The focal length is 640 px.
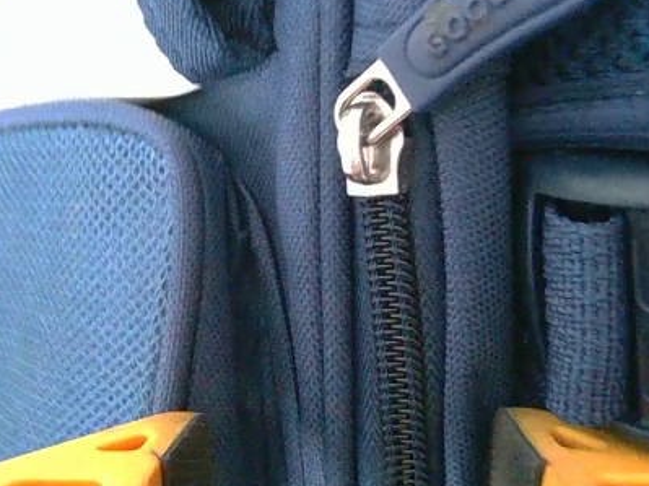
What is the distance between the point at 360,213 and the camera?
0.09m

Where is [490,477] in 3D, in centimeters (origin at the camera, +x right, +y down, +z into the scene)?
(2.4, 3.3, 9.2)

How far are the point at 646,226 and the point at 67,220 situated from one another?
98 millimetres

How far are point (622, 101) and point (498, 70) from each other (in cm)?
1.5

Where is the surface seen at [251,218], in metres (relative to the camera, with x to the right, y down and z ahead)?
(-0.012, -0.004, 0.108)

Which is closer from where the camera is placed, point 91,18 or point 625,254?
point 625,254

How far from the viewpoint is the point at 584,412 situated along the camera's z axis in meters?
0.08

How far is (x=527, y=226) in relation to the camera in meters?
0.08

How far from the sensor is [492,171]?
0.272ft

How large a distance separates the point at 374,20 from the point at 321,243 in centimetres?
3.3

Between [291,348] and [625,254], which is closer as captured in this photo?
[625,254]

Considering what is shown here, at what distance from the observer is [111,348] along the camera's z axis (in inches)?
4.41

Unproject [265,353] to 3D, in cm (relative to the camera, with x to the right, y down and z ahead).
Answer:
(-1.0, 1.8, 10.7)

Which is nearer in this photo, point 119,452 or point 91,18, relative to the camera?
point 119,452

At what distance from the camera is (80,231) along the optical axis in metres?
0.12

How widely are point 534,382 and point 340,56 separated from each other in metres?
0.05

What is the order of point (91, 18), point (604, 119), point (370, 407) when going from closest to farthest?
point (604, 119) → point (370, 407) → point (91, 18)

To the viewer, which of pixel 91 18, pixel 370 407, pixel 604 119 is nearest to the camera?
pixel 604 119

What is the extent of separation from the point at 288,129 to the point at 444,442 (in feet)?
0.17

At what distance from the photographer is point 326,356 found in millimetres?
96

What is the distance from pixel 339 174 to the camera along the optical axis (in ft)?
0.30

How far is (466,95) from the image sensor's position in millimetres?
81
